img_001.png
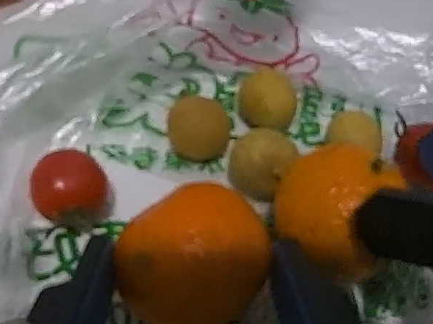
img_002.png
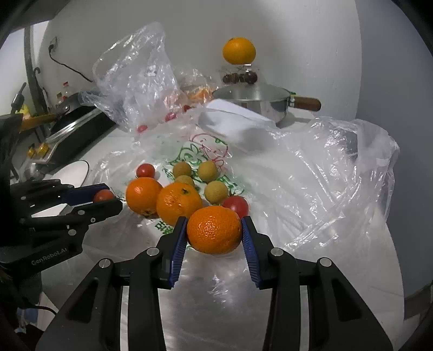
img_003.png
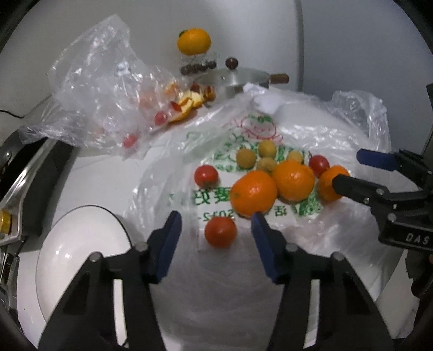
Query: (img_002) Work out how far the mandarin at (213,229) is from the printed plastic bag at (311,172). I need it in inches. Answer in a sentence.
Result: My estimate is 3.6 inches.
